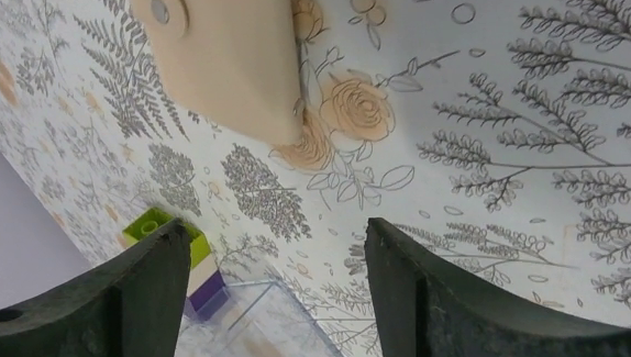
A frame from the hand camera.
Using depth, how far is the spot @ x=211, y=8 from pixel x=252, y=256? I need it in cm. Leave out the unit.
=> 18.6
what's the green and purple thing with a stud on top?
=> stacked toy building bricks
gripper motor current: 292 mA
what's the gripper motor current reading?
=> 292 mA
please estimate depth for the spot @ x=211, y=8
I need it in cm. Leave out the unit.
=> 16.3
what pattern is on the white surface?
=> leafy sprigs and flowers
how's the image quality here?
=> It's a bit soft and grainy, with fairly dim lighting.
